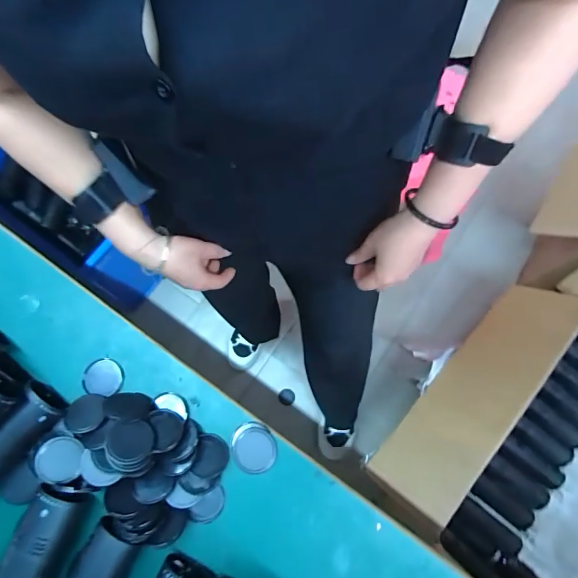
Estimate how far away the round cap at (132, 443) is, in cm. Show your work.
Edges: (104, 442), (154, 442)
Actual size ≈ 5.7 cm
Size in pixels = 154 − 104 = 50 px
Focal length ≈ 380 px
Depth = focal length × actual size ÷ size in pixels = 380 × 5.7 ÷ 50 = 43.3 cm
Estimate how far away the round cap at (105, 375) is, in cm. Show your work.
Edges: (82, 377), (124, 377)
Actual size ≈ 5.3 cm
Size in pixels = 124 − 82 = 42 px
Depth = focal length × actual size ÷ size in pixels = 380 × 5.3 ÷ 42 = 48.0 cm
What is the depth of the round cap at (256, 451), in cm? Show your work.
Edges: (253, 422), (253, 474)
Actual size ≈ 6.2 cm
Size in pixels = 474 − 422 = 52 px
Depth = focal length × actual size ÷ size in pixels = 380 × 6.2 ÷ 52 = 45.3 cm
